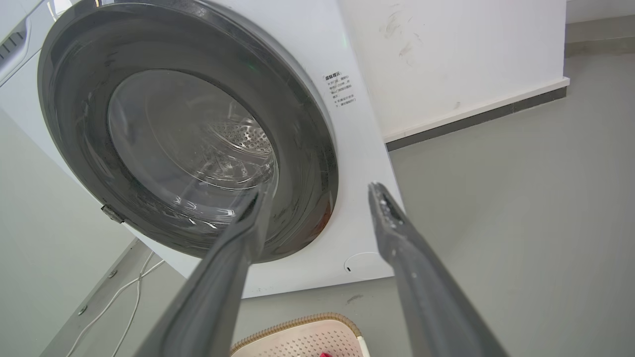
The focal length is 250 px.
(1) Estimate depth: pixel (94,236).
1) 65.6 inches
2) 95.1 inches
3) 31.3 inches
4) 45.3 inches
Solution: 4) 45.3 inches
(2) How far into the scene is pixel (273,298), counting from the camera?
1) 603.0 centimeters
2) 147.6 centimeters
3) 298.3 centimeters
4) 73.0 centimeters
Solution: 4) 73.0 centimeters
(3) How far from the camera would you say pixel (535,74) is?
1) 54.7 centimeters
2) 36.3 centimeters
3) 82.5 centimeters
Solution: 3) 82.5 centimeters
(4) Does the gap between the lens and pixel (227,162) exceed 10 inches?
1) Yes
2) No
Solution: 1) Yes
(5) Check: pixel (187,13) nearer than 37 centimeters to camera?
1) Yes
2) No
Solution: 1) Yes
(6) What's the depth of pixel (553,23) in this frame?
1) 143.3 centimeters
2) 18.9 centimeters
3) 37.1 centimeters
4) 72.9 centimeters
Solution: 4) 72.9 centimeters
